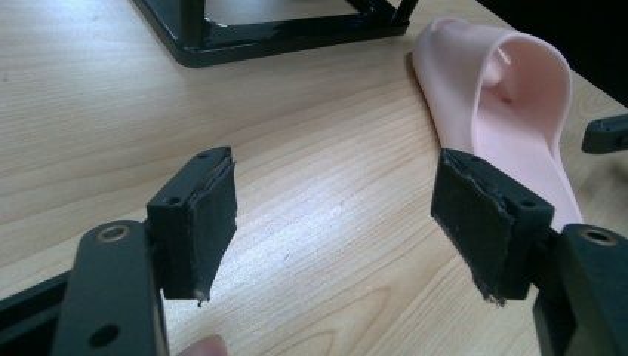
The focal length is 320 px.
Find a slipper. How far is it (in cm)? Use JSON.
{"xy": [513, 109], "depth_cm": 28.3}
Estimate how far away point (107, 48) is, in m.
0.213
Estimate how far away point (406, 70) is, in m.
0.318
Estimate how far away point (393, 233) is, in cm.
19.3
